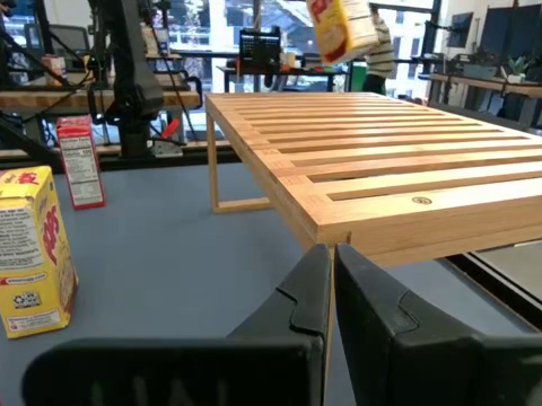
Figure out the distance from the fingertips to the yellow cereal box @ (14,208).
A. 14.8 centimetres
B. 26.3 centimetres
B.
